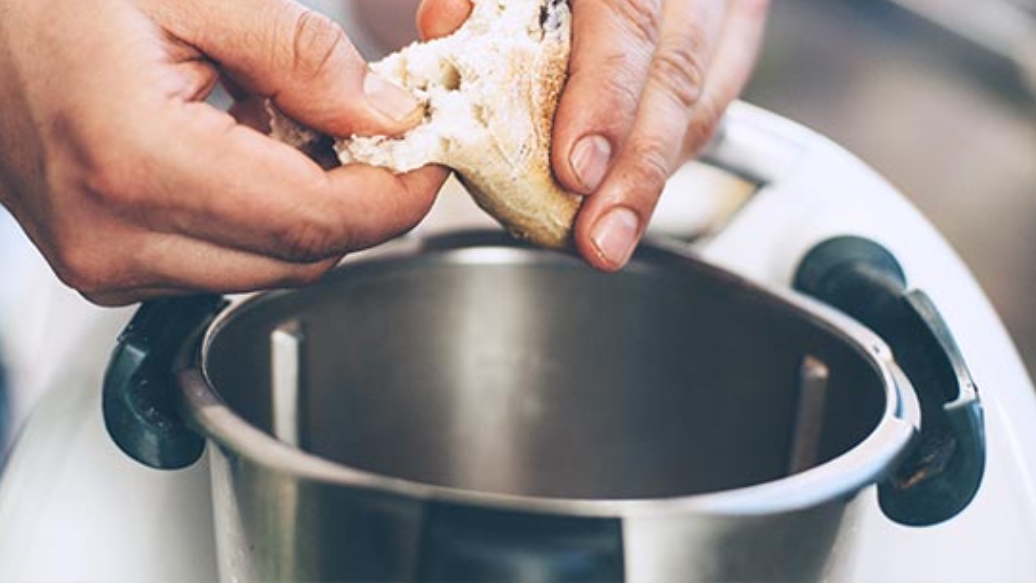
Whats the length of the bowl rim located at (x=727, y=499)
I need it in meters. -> That's around 0.157 m.
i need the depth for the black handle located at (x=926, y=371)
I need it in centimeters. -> It's about 51.1 cm away.
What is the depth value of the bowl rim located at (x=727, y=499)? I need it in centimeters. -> About 42.5 cm.
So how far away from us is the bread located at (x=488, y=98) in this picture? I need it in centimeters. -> 49.5 cm or so.
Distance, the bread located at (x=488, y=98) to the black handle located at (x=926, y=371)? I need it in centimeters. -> ~12.7 cm
